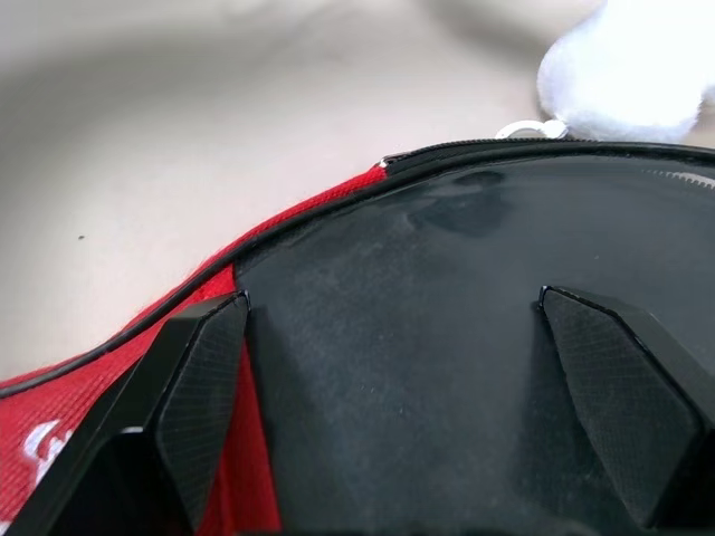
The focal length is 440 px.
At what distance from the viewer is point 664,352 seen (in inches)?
2.65

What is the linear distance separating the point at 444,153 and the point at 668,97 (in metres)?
0.080

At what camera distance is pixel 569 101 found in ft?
0.505

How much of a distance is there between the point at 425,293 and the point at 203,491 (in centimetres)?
6.3

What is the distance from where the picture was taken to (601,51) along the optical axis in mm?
144

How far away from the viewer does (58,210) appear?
134mm

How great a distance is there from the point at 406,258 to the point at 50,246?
102 millimetres

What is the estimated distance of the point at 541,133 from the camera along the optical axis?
158mm

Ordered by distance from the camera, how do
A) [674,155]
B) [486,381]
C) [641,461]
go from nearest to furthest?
[641,461]
[486,381]
[674,155]

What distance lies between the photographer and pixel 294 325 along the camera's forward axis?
0.337 ft

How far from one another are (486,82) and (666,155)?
75 mm

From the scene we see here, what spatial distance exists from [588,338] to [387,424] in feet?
0.140

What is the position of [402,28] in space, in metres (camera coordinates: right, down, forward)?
(0.023, -0.109, 0.200)

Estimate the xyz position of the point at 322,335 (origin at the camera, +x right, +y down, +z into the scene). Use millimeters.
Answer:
(-7, 16, 101)

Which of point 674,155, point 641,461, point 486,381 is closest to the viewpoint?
point 641,461

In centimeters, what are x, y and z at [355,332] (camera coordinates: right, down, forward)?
(0.1, 1.5, 10.1)

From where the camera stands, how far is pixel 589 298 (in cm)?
8.5

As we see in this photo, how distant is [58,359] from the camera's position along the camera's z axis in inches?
4.27

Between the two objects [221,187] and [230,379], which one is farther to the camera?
[221,187]

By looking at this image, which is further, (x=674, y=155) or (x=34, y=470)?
(x=674, y=155)

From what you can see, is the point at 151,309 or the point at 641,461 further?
the point at 151,309

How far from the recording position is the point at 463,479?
3.38 inches

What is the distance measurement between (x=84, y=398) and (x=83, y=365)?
0.013 meters
